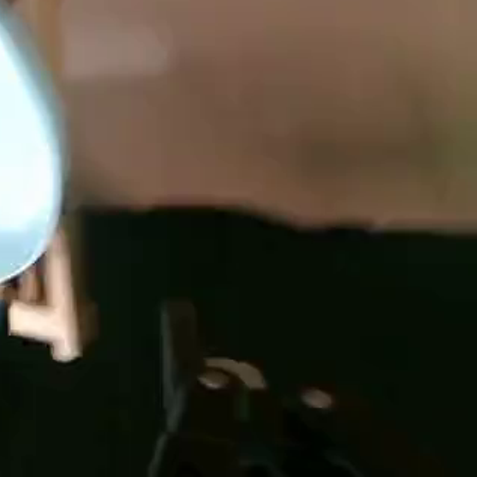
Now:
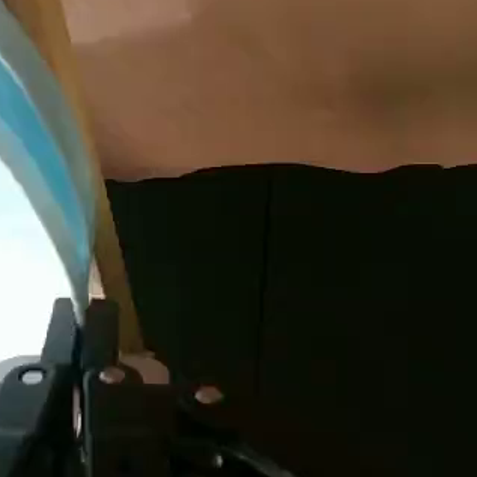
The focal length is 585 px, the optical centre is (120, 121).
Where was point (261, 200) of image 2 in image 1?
[210, 239]
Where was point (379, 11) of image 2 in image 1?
[314, 83]
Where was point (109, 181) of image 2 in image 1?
[77, 205]
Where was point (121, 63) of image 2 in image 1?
[102, 98]
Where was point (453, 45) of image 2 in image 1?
[373, 119]
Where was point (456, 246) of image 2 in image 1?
[371, 296]
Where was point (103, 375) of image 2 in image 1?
on the gripper
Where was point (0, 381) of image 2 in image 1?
on the gripper
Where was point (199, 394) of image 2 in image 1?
on the gripper
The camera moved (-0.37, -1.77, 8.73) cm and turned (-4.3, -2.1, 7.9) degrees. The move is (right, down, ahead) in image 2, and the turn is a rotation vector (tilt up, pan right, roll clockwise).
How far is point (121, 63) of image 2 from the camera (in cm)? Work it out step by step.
In image 1: (102, 98)
Lens distortion: small
Corrected for the turn = (102, 98) rotated by (4.3, 2.1, -7.9) degrees = (117, 55)
Parallax in y = 55 − 63 = -8 px, too small to triangulate
Depth by eye ≈ 52.6 cm
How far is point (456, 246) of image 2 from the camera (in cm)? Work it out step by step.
In image 1: (371, 296)
Lens distortion: small
Corrected for the turn = (371, 296) rotated by (4.3, 2.1, -7.9) degrees = (411, 215)
Parallax in x = 411 − 456 = -45 px
Pixels from centre = 411 − 120 = 291 px
Depth = (focal length × move right − pixels from centre × move ahead) ÷ parallax = (585 × (-0.37) − 291 × 8.73) ÷ (-45) = (-216.45 − 2540.43) ÷ (-45) = -2756.88 ÷ (-45) = 61.3 cm
